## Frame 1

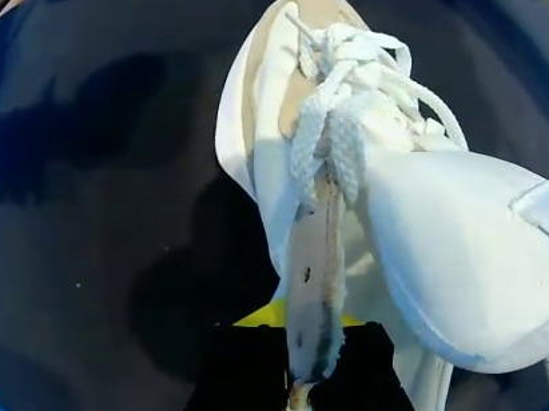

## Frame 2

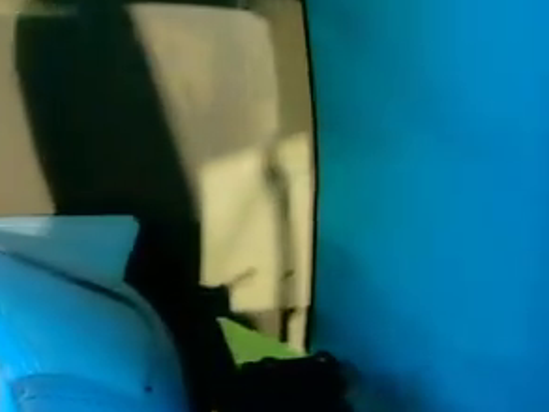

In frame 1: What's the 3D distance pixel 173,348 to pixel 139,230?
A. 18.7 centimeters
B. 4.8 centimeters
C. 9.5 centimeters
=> C. 9.5 centimeters
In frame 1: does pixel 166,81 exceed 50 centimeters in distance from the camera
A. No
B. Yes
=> A. No
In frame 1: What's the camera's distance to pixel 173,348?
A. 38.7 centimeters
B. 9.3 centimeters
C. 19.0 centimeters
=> C. 19.0 centimeters
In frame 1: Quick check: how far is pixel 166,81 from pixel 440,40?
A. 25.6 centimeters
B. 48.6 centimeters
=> A. 25.6 centimeters
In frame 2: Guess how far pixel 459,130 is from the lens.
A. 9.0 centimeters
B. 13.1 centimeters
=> A. 9.0 centimeters
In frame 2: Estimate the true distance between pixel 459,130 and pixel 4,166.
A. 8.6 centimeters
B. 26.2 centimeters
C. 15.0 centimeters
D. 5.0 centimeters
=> C. 15.0 centimeters
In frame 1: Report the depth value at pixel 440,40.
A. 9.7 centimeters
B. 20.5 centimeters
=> B. 20.5 centimeters
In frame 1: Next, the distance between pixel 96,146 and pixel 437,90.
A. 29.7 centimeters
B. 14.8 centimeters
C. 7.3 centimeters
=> A. 29.7 centimeters
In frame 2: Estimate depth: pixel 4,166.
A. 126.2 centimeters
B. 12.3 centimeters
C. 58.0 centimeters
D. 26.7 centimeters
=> B. 12.3 centimeters
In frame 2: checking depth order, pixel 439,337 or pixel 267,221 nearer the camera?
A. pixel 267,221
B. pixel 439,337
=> B. pixel 439,337
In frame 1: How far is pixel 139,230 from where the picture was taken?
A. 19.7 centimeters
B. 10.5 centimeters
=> A. 19.7 centimeters
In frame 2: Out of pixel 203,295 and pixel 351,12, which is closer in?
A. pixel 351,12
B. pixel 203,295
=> A. pixel 351,12
